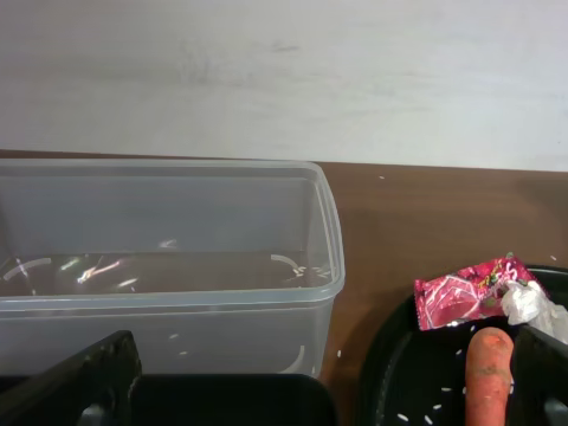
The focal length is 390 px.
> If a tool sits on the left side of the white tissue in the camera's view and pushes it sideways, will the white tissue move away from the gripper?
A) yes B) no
A
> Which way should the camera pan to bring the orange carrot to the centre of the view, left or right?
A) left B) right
B
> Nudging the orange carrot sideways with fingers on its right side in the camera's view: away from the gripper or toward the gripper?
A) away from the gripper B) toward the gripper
B
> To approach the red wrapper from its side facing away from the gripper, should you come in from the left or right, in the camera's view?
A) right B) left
A
